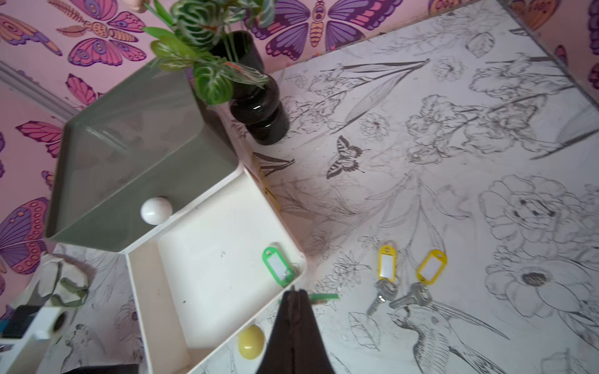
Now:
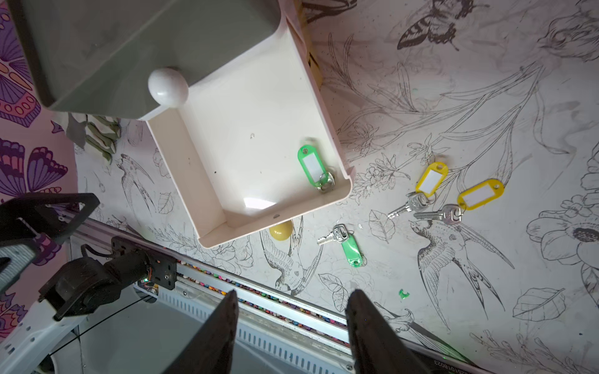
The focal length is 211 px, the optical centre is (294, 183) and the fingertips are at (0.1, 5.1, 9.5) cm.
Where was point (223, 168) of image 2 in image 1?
[193, 294]
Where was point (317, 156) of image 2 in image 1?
[281, 255]
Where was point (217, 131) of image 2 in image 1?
[191, 257]
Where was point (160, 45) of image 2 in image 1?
[158, 179]
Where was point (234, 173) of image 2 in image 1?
[204, 296]
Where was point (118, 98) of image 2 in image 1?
[110, 228]
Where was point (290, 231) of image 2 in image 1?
[262, 343]
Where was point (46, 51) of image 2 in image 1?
[68, 199]
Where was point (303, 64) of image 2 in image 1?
[260, 191]
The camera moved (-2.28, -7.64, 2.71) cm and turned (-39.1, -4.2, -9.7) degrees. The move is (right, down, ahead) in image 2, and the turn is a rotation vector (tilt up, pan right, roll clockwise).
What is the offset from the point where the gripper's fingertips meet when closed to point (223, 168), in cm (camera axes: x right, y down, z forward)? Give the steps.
Same point in image 1: (193, 294)
Lens distortion: small, but non-square pixels can throw off triangulation
Estimated depth ~ 28.7 cm
Right of the camera = (x - centre x) * depth / focal length = (223 - 294) * 28.7 / 211 = -9.7 cm
Down from the camera = (y - centre y) * depth / focal length = (168 - 183) * 28.7 / 211 = -2.0 cm
From the fingertips = (right, down, depth) - fingertips = (-9.7, -2.0, 28.7) - (0.1, 5.1, 9.5) = (-9.8, -7.1, 19.2) cm
Is that point where the fingertips would close? no
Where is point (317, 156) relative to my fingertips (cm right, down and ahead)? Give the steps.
Same point in image 1: (281, 255)
Lens distortion: small, but non-square pixels can throw off triangulation
Estimated depth ~ 23.4 cm
Right of the camera = (x - centre x) * depth / focal length = (317 - 294) * 23.4 / 211 = 2.6 cm
Down from the camera = (y - centre y) * depth / focal length = (156 - 183) * 23.4 / 211 = -3.0 cm
From the fingertips = (right, down, depth) - fingertips = (2.6, -3.0, 23.4) - (0.1, 5.1, 9.5) = (2.5, -8.1, 13.9) cm
Is that point where the fingertips would close? no
